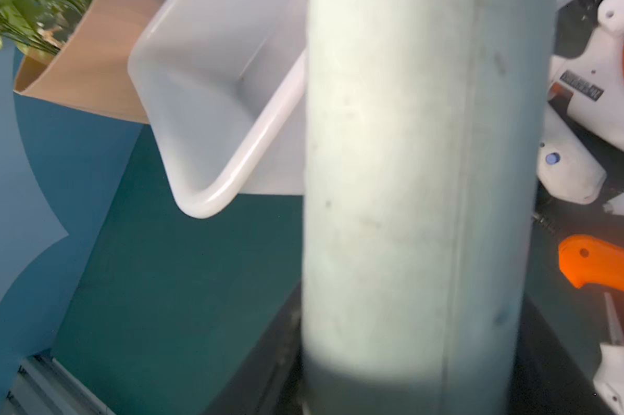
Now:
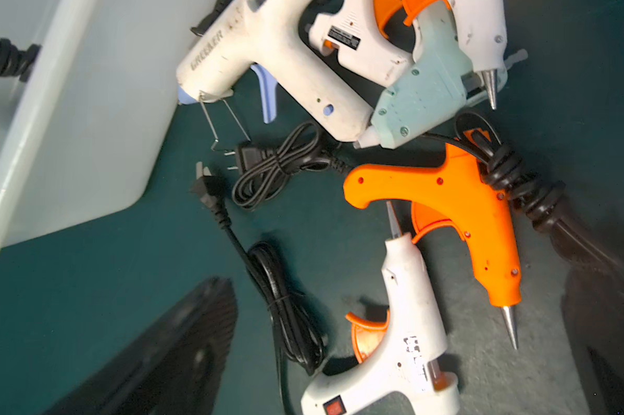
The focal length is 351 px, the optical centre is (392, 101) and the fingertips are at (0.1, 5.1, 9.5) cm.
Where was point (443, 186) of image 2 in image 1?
out of view
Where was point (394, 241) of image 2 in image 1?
[615, 348]
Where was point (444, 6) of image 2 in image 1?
out of view
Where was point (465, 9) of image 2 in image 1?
out of view
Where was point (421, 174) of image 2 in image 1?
out of view
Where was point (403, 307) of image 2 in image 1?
out of view
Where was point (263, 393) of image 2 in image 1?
out of view
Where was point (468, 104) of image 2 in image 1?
out of view
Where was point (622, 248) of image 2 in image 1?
out of view
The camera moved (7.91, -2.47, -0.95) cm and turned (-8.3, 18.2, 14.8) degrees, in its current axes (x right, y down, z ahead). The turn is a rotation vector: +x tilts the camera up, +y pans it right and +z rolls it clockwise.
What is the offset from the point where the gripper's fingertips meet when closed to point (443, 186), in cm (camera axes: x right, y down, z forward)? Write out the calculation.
Match in image 1: out of view, so can't triangulate
Depth ≈ 23.9 cm
Right of the camera ≈ 3.5 cm
Down from the camera ≈ 5.4 cm
Offset = (right, down, depth) - fingertips = (3.5, 5.4, 23.9) - (0.1, 5.1, 9.5) = (3.4, 0.3, 14.4) cm
Would the fingertips close on that exact spot? no
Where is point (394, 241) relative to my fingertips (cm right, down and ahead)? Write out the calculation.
Match in image 1: (615, 348)
Lens distortion: small
Corrected for the turn = (615, 348) rotated by (8.3, -18.2, -14.8) degrees = (509, 213)
Disparity in x = 509 - 394 = 115 px
Pixels from centre = 509 - 392 = 117 px
Depth = (focal length · move right - pixels from centre · move ahead) / disparity = (351 · 7.91 - 117 · (-0.95)) / 115 = (2776.41 - (-111.15)) / 115 = 2887.56 / 115 = 25.1 cm
Right of the camera ≈ 0.2 cm
Down from the camera ≈ 9.3 cm
Offset = (right, down, depth) - fingertips = (0.2, 9.3, 25.1) - (0.1, 5.1, 9.5) = (0.1, 4.2, 15.6) cm
Would the fingertips close on that exact spot? no
